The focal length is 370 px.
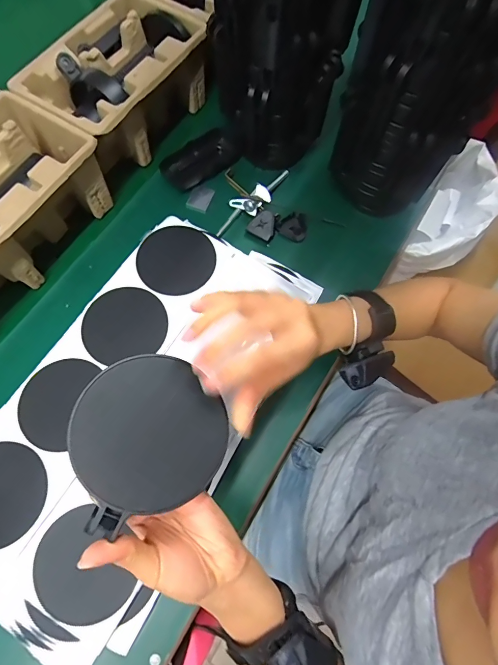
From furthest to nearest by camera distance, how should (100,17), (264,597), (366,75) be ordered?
(100,17) > (366,75) > (264,597)

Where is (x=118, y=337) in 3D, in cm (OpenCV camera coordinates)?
(-14.6, 0.6, 41.3)

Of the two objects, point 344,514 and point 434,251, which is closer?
point 344,514

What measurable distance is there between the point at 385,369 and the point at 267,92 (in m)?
0.643

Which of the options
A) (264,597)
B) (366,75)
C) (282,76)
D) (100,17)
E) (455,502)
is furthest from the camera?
(100,17)

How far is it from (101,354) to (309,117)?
375mm

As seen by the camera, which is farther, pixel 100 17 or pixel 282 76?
pixel 100 17

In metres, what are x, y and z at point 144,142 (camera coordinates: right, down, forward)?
(-0.140, -0.255, 0.489)

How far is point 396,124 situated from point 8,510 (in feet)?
1.747

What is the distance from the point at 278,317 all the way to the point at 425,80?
0.252 m

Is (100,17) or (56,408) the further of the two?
(100,17)

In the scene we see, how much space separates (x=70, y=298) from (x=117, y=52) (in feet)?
1.104

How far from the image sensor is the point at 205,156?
51.0 centimetres

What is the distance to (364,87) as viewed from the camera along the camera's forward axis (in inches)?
14.07

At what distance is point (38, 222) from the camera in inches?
17.77

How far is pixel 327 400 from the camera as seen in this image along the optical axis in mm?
549

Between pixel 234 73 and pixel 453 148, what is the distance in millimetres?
247

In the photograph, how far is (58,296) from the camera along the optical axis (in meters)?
0.450

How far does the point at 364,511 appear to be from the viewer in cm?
35.5

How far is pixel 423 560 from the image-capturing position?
24.5 centimetres

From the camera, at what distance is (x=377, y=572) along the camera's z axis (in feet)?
0.901

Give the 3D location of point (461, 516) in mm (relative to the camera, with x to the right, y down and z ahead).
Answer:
(135, 117, 232)

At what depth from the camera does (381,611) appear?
256 mm
